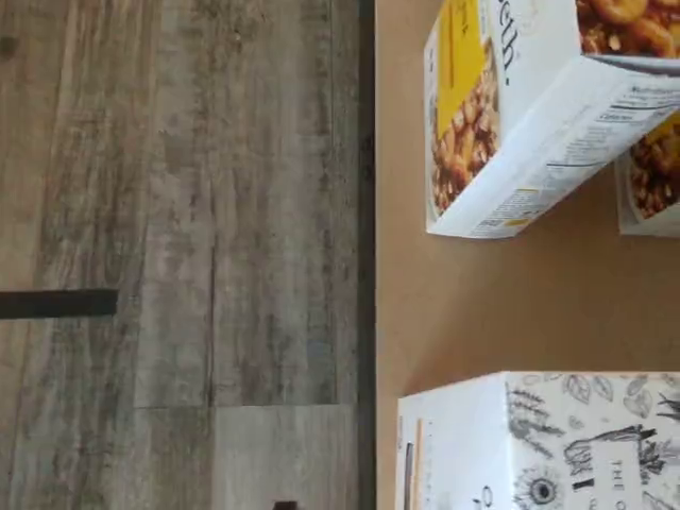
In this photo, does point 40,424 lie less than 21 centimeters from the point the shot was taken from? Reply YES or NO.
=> NO.
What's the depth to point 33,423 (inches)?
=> 16.5 inches.
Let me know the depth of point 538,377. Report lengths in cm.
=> 20.2 centimeters.
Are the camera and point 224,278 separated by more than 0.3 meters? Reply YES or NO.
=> YES.
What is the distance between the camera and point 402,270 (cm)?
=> 39.9 centimeters.
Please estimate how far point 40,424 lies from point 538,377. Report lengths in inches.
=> 13.5 inches.
